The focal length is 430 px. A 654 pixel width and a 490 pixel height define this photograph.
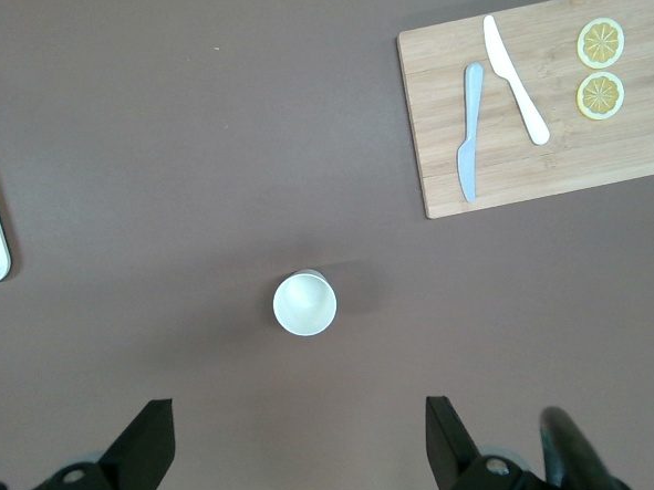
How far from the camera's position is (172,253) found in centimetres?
58.6

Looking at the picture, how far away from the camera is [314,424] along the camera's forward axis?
2.042ft

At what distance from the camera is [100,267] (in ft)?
1.930

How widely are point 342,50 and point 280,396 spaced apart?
48.1 cm

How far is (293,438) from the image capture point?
62.6cm

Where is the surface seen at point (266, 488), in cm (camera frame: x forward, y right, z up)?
(63.7, -9.1, -36.6)

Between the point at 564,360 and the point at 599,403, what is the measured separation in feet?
0.289

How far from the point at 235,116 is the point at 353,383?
0.403 m

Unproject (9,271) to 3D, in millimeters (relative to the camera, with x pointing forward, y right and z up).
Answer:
(587, -439, -37)

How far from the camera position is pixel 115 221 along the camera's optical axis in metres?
0.579

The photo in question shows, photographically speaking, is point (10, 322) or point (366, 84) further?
point (10, 322)

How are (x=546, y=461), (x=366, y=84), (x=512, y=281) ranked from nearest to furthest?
(x=546, y=461)
(x=366, y=84)
(x=512, y=281)

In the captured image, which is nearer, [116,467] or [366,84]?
[116,467]

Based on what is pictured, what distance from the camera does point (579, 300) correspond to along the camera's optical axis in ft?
1.953

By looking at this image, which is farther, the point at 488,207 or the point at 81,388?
the point at 81,388

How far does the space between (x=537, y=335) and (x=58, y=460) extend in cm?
72.5

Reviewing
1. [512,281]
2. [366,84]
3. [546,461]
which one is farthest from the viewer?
[512,281]

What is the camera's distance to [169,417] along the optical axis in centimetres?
14.8

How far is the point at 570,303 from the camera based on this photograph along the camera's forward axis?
596mm

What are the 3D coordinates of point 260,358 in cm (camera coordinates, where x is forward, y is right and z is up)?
(60.8, -9.4, -16.2)

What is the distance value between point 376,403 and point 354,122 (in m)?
0.396

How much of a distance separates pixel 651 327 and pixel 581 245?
6.43 inches

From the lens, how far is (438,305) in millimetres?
597
